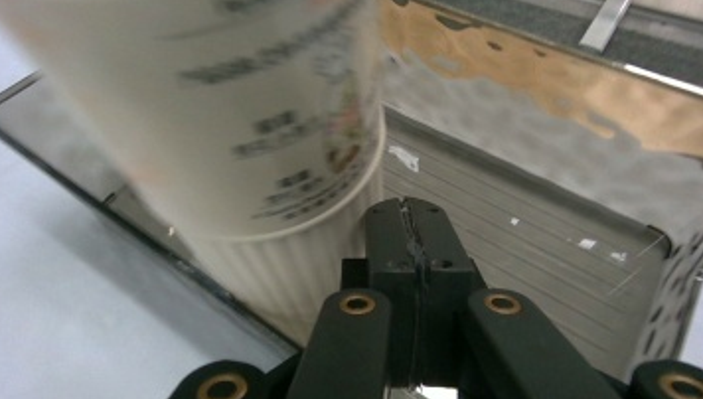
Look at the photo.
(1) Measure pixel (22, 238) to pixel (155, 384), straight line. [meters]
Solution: Estimated: 0.117 meters.
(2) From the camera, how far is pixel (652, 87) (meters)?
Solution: Roughly 0.160 meters.
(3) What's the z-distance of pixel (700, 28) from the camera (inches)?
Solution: 47.6 inches from the camera.
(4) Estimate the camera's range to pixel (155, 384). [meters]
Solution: About 0.182 meters.
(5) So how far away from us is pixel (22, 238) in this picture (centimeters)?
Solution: Pixel (22, 238) sits about 23.0 centimeters away.
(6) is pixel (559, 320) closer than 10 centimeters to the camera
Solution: No.
